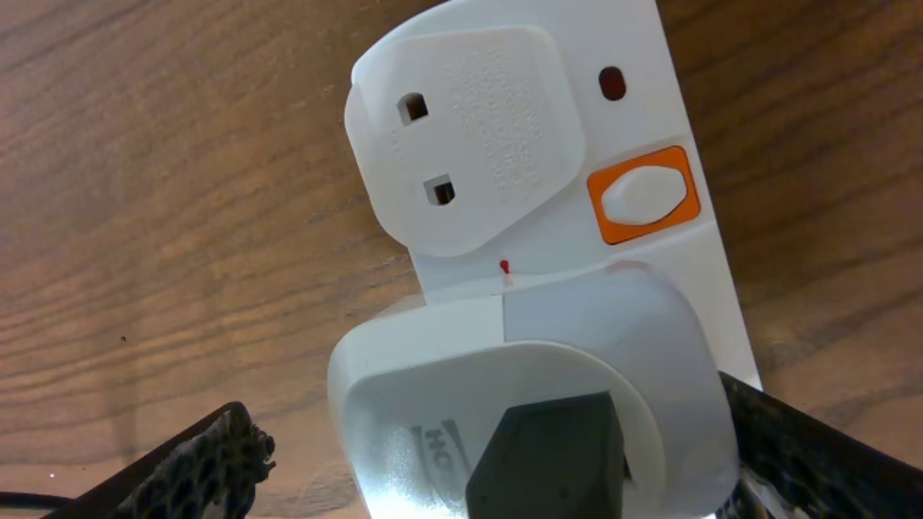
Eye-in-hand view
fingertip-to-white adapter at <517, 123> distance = 6.3 cm
